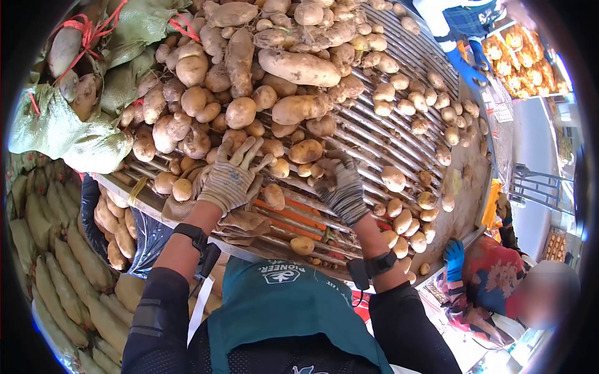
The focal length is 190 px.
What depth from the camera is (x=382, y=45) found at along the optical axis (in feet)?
1.204

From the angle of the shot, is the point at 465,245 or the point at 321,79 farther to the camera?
the point at 465,245

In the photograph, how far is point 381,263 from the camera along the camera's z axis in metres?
0.326

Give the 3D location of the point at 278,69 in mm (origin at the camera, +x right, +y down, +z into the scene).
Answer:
(-32, -216, 286)

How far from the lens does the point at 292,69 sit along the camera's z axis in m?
0.283

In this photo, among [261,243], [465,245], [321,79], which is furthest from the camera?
[465,245]

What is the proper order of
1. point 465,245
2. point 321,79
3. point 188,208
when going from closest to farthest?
point 321,79, point 188,208, point 465,245

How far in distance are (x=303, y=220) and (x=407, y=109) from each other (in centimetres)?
41.8

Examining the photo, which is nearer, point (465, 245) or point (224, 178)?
point (224, 178)

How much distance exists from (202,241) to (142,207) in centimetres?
23.4

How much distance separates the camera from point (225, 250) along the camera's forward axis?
394 millimetres

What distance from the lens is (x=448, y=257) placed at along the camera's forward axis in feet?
1.648

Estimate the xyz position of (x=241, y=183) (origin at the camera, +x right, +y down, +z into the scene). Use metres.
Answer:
(-0.106, -0.016, 0.359)

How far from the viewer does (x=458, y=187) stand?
1.742 ft

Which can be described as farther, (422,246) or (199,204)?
(422,246)

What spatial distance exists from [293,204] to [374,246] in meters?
0.207

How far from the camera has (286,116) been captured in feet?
1.092

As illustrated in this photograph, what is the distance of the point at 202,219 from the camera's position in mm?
296

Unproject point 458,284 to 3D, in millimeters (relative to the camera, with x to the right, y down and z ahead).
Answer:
(588, 335, 443)

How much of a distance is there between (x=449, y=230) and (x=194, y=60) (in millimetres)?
906

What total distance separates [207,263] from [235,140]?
0.232 metres

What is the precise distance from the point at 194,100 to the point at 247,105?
105 mm

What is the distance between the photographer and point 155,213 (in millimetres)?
359
